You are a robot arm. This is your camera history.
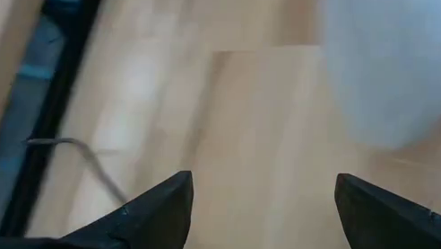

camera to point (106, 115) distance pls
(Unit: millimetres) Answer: 287
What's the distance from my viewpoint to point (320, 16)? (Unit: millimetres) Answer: 189
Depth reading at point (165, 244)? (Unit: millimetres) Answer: 81
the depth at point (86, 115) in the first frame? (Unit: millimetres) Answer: 306
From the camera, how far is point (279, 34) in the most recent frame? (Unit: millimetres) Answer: 203
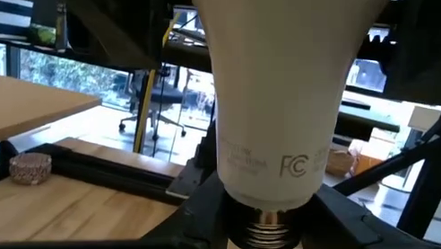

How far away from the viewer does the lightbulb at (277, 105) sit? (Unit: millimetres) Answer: 63
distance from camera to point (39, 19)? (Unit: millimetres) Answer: 2281
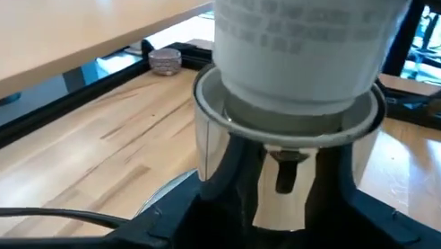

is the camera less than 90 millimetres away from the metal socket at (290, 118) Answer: yes
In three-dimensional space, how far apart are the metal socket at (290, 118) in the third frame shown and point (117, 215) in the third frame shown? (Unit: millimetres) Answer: 303
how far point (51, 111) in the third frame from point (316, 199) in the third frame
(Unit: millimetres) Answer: 505
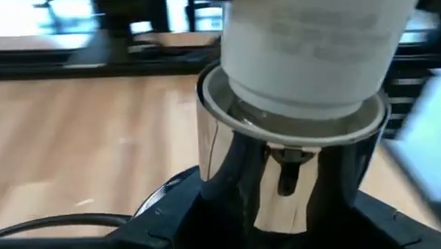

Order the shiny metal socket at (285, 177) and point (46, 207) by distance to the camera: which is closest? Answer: shiny metal socket at (285, 177)
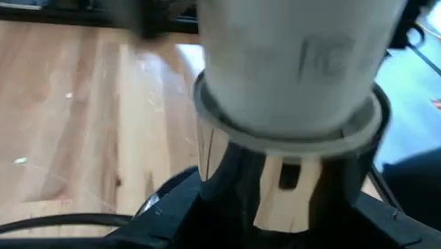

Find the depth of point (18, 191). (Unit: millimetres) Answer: 260
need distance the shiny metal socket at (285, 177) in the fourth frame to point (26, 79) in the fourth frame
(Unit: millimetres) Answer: 565
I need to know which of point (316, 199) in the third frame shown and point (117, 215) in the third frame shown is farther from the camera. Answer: point (117, 215) in the third frame shown
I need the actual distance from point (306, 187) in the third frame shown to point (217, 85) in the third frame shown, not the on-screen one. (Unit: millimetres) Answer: 32
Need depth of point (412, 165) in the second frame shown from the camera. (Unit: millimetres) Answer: 484
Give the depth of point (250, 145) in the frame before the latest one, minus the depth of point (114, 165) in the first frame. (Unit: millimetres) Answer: -200
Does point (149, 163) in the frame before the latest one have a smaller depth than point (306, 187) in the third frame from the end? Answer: no
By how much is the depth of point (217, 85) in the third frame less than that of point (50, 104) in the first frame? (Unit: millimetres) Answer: 262
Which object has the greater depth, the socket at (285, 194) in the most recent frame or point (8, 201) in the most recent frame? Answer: point (8, 201) in the most recent frame
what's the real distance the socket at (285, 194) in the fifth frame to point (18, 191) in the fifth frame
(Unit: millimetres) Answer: 280
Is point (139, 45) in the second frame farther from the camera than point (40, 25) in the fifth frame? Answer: no
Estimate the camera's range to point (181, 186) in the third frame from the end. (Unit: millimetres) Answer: 89
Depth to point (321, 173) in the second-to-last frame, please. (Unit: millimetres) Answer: 62
